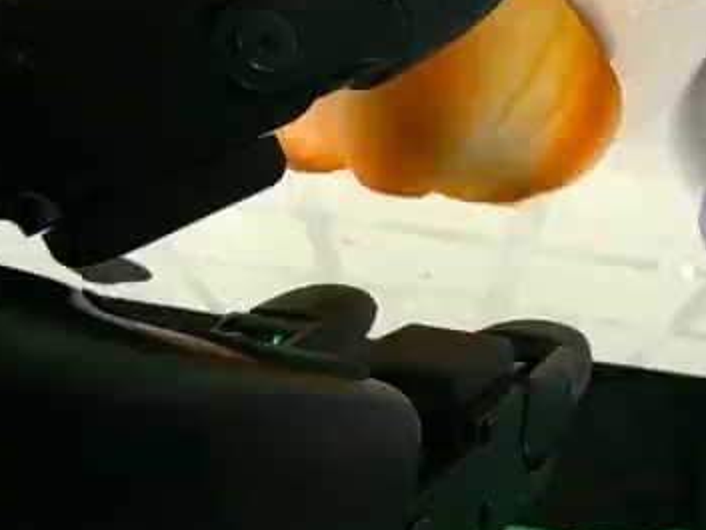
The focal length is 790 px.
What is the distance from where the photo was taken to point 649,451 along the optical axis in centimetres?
75.8

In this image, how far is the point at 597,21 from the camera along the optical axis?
0.589 ft

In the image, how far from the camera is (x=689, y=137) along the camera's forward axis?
219mm

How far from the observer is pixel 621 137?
22.8 cm

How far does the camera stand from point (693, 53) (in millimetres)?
182

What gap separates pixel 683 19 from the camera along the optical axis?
0.565 feet

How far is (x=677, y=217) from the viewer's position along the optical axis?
26.9cm

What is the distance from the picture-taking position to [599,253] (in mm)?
310

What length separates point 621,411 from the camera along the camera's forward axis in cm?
77.4
